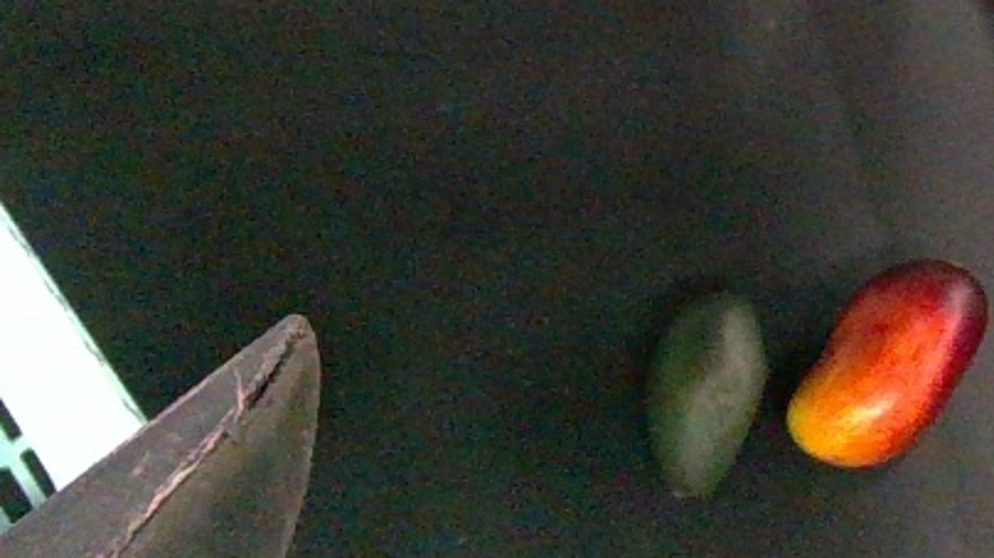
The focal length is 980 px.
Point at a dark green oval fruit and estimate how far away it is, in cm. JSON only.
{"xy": [707, 389], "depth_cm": 43.6}
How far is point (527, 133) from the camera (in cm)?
60.4
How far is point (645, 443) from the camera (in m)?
0.468
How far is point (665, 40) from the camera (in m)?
0.643
